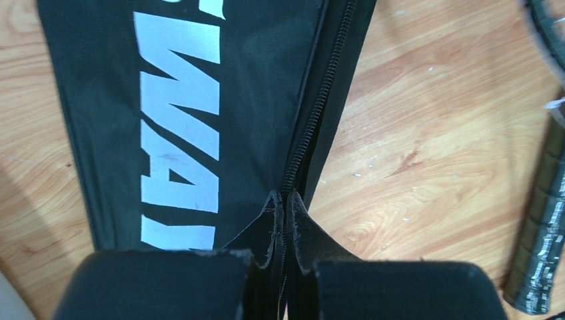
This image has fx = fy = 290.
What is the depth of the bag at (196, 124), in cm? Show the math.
Actual size: about 16.1 cm
Opposite edges: (66, 124), (336, 124)
Size in pixels = 336 - 66 = 270 px
Distance = focal length * actual size / size in pixels = 290 * 16.1 / 270 = 17.3 cm
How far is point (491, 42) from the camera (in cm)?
18.2
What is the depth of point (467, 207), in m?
0.216
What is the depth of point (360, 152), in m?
0.193
